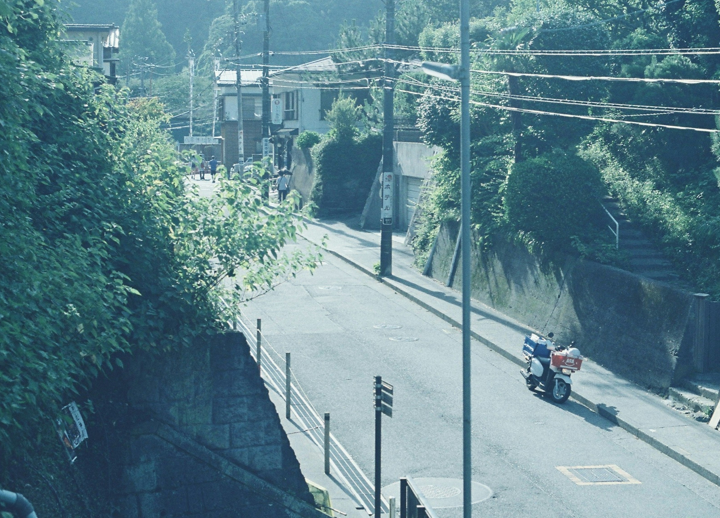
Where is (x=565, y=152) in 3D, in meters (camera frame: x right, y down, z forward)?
(5.72, -2.97, 24.66)

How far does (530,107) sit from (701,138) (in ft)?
16.9

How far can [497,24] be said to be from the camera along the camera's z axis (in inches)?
1234

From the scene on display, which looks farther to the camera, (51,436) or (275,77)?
(275,77)

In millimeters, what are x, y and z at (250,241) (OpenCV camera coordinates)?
(-1385, -218, 11299)

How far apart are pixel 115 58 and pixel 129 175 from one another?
64.7ft

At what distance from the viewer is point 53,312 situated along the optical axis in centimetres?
750

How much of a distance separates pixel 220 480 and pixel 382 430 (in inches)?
241

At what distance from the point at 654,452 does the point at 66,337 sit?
11.1 m

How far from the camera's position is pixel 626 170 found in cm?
2542

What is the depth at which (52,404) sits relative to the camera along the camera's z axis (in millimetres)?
7436

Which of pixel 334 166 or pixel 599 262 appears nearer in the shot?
pixel 599 262

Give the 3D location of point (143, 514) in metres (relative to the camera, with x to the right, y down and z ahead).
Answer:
(-2.53, 2.98, 10.40)

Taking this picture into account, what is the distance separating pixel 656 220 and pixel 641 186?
5.71 ft

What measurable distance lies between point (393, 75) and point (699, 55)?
32.6 feet

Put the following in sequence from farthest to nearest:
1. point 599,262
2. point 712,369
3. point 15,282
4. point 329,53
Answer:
1. point 329,53
2. point 599,262
3. point 712,369
4. point 15,282

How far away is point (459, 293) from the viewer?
92.1 feet

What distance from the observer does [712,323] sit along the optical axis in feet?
58.6

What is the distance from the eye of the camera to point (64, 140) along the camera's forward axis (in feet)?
35.9

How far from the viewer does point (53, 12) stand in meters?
11.6

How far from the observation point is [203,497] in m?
10.6

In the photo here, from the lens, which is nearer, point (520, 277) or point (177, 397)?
point (177, 397)

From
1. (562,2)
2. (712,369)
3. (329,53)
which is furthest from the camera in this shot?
(329,53)
